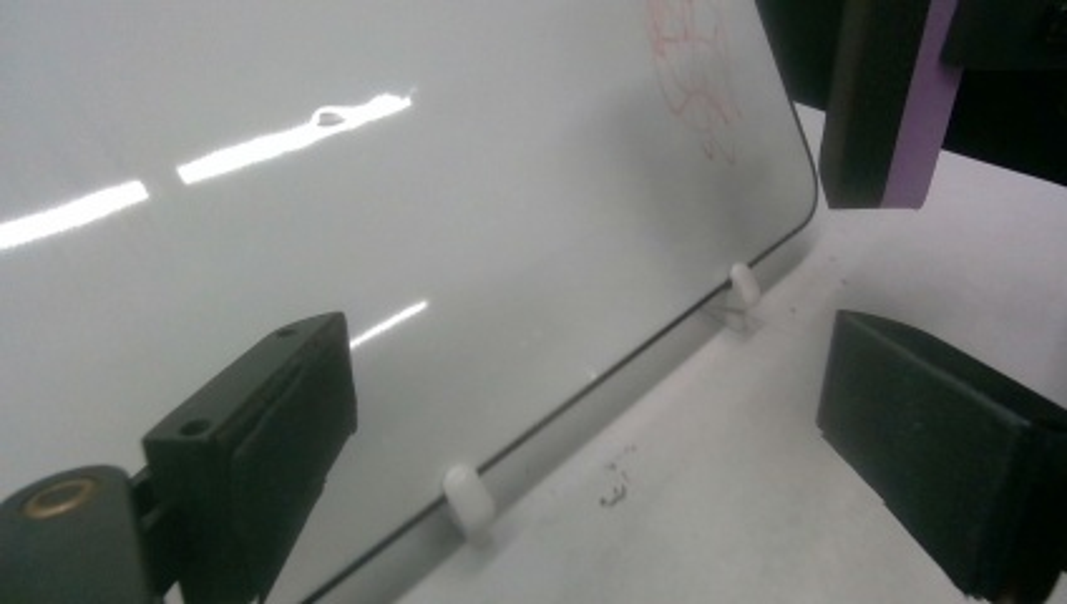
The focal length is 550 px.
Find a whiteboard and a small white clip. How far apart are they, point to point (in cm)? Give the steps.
Whiteboard: pixel (494, 174), depth ≈ 19.9 cm
Small white clip: pixel (471, 507), depth ≈ 17.9 cm
Gap in the image plane ≈ 11.4 cm
Depth gap = 19.9 - 17.9 = 2.0 cm
Total distance = √(gap in the image plane² + depth gap²) = √(11.4² + 2.0²) = 11.6 cm
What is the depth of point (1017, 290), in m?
0.315
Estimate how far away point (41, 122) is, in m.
0.131
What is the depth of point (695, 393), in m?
0.250
